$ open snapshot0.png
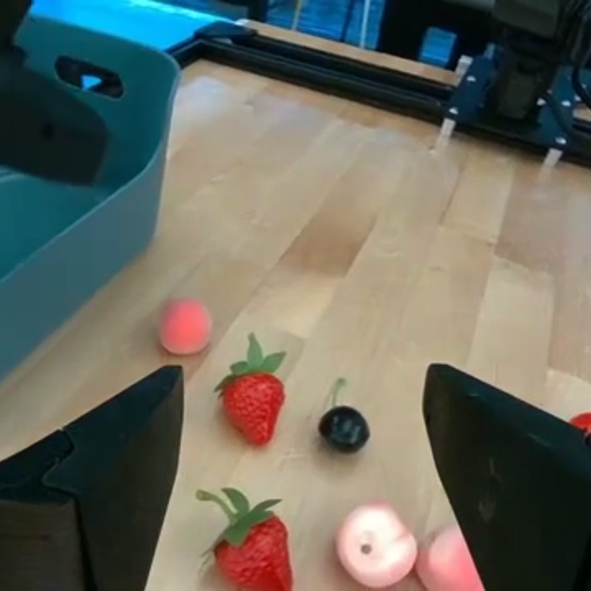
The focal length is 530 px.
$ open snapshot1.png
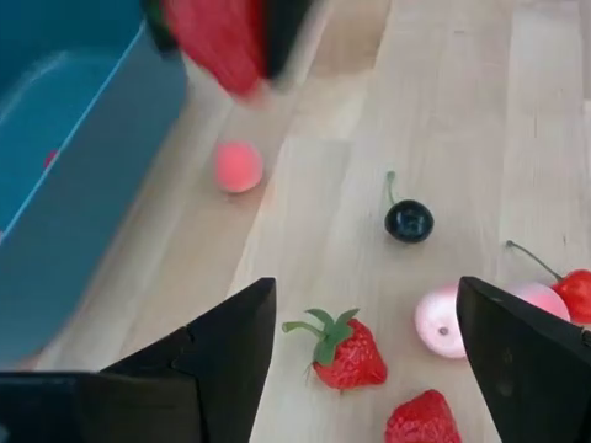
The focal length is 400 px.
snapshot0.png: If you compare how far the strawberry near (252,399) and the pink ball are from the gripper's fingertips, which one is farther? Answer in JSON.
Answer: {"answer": "pink ball"}
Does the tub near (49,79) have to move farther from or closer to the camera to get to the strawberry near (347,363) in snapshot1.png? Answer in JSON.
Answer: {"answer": "closer"}
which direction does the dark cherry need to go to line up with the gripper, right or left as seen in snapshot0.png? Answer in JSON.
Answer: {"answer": "left"}
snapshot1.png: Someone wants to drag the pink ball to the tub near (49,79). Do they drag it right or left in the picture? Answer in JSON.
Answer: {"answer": "left"}
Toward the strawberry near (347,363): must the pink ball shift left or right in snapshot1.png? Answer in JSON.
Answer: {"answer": "right"}
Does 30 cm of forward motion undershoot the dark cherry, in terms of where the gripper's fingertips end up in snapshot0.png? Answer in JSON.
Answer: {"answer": false}
